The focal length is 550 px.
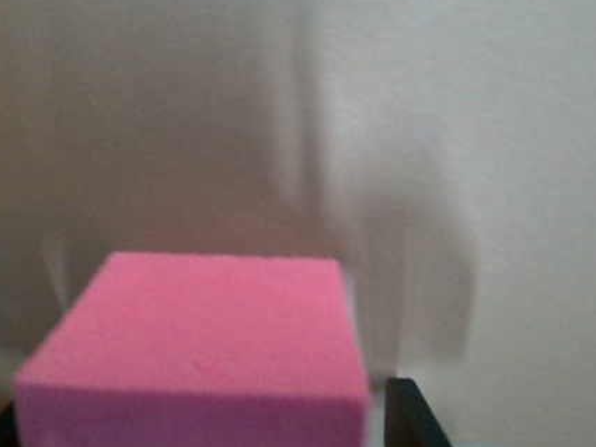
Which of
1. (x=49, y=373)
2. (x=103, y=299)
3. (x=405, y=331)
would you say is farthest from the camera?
(x=405, y=331)

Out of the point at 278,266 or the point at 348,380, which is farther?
the point at 278,266

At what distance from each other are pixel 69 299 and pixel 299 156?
0.074m

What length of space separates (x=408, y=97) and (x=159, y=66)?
0.061 m

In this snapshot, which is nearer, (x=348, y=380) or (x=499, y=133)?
(x=348, y=380)

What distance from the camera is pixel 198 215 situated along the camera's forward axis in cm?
14.0

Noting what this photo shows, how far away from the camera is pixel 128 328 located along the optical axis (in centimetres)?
11.4

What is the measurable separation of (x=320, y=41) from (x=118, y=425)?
0.094 m

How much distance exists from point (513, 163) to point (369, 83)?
0.137 ft

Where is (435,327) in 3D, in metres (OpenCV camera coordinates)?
(0.037, 0.028, 0.151)

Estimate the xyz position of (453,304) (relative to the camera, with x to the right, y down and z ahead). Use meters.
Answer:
(0.041, 0.022, 0.150)

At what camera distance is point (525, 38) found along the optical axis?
0.130 meters

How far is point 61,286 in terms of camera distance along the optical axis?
0.145 meters

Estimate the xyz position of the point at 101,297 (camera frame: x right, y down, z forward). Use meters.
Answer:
(-0.046, 0.017, 0.124)

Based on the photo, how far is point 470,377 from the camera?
15.7 centimetres

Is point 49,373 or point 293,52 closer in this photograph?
point 49,373

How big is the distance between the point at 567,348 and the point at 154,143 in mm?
124

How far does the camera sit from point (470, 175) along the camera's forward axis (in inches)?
5.48

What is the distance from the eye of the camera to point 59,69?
12.8 cm

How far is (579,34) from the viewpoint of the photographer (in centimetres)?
13.0

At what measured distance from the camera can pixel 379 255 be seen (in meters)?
0.145

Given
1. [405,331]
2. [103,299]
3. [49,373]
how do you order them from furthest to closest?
[405,331] → [103,299] → [49,373]

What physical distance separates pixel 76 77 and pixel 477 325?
123 mm
